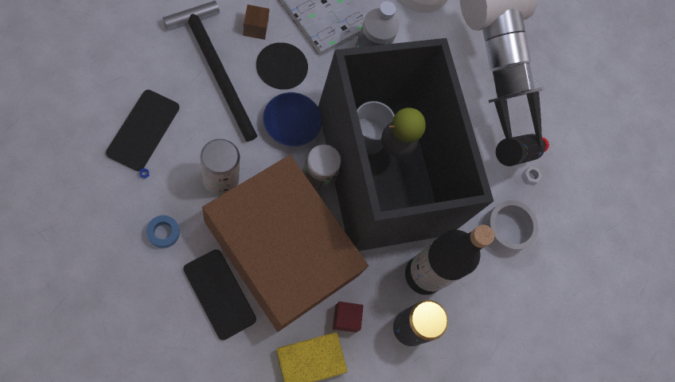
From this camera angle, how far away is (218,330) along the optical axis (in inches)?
43.57

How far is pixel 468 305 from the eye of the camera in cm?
120.0

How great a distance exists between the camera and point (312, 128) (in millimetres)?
1251

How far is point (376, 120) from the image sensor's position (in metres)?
1.279

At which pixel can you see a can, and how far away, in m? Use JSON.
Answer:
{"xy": [220, 166], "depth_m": 1.080}

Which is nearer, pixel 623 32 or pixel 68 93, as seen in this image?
pixel 68 93

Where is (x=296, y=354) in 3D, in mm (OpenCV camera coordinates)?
(-70, 278, 1096)

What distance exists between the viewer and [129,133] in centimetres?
119.2

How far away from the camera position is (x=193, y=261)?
3.730 feet

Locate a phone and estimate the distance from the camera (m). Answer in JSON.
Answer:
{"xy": [220, 294], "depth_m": 1.126}

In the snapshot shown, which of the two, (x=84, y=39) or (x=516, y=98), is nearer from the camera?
(x=84, y=39)

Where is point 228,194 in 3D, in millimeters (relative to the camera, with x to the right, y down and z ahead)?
(-185, 6, 1094)

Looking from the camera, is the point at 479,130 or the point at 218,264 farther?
the point at 479,130

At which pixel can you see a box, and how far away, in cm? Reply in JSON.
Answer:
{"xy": [283, 241], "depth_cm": 108.4}

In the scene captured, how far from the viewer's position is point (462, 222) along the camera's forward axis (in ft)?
3.758

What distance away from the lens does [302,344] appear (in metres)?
1.102

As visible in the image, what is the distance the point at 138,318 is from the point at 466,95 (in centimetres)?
77.7

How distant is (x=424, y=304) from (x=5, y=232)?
727 millimetres

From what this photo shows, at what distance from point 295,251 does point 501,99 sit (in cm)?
47.5

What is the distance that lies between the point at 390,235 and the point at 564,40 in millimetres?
656

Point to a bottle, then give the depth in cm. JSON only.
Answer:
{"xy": [379, 26], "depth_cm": 120.0}
